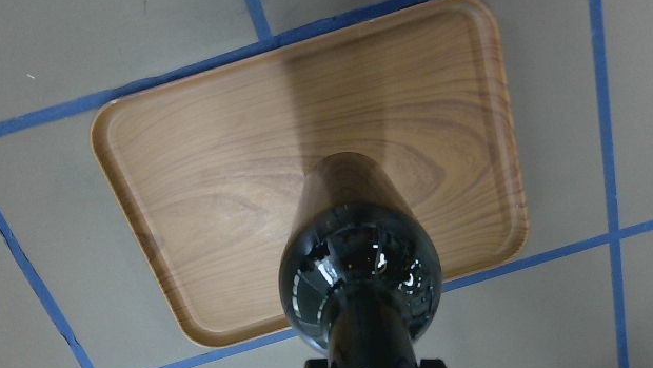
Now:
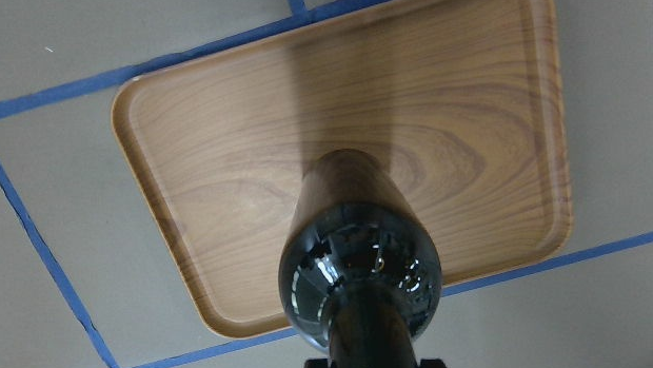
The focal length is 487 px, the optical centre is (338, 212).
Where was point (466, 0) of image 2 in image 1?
[418, 24]
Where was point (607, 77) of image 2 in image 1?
[552, 91]
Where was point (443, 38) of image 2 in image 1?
[400, 59]
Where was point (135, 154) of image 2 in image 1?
[114, 173]
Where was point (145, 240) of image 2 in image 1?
[125, 255]
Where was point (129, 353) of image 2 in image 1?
[111, 366]
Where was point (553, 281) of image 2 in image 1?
[515, 283]
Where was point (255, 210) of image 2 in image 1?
[230, 223]
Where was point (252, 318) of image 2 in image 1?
[230, 328]
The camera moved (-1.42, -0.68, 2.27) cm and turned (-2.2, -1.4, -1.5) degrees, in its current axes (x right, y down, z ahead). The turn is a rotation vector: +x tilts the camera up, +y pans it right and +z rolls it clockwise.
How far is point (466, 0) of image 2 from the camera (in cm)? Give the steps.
In image 1: (418, 24)
Lens distortion: small
With the camera's turn undone = (418, 24) rotated by (2.2, 1.4, 1.5) degrees = (437, 4)
Shift in x = 437 - 466 = -29 px
Pixels from centre = 437 - 338 = 99 px
Depth = (focal length * move right - pixels from centre * move ahead) / shift = (487 * (-1.42) - 99 * 2.27) / (-29) = (-691.54 - 224.73) / (-29) = -916.27 / (-29) = 31.6 cm
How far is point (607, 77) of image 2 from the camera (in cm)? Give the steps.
In image 1: (552, 91)
Lens distortion: small
With the camera's turn undone = (552, 91) rotated by (2.2, 1.4, 1.5) degrees = (572, 75)
Shift in x = 572 - 607 = -35 px
Pixels from centre = 572 - 338 = 234 px
Depth = (focal length * move right - pixels from centre * move ahead) / shift = (487 * (-1.42) - 234 * 2.27) / (-35) = (-691.54 - 531.18) / (-35) = -1222.72 / (-35) = 34.9 cm
